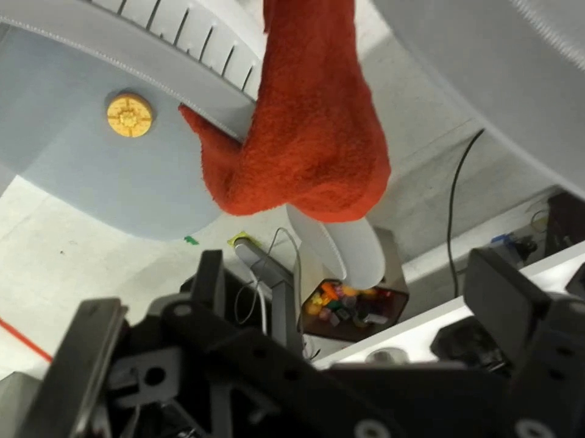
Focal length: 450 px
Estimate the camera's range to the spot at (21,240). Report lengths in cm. Depth: 150.2 cm.
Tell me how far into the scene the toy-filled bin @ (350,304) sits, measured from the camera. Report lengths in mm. Around 1420 mm.
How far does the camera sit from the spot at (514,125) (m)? Looks like 0.188 m.
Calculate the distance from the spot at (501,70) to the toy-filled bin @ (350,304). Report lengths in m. They're about 1.282 m apart.
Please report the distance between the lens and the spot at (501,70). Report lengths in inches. Its depth is about 7.3 in.
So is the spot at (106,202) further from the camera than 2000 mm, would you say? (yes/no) no
